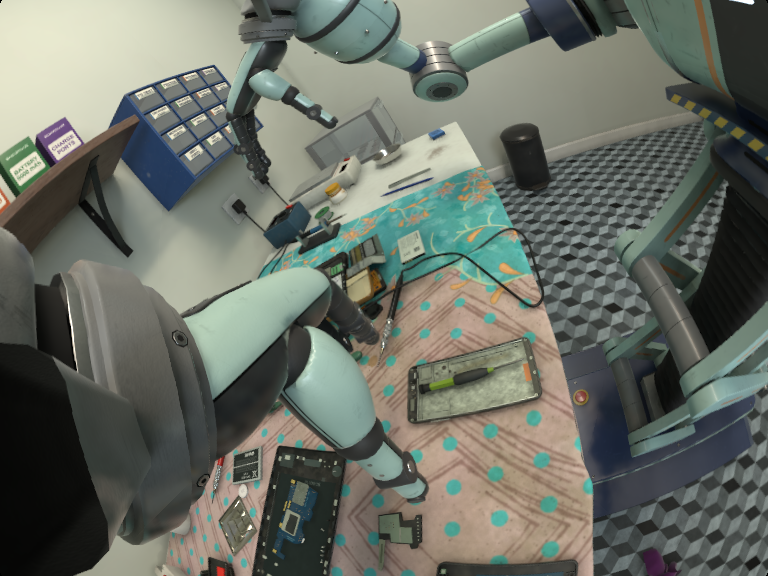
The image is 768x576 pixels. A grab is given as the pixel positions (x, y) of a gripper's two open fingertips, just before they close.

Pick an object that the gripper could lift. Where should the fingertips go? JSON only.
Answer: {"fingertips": [[462, 425], [464, 349]]}

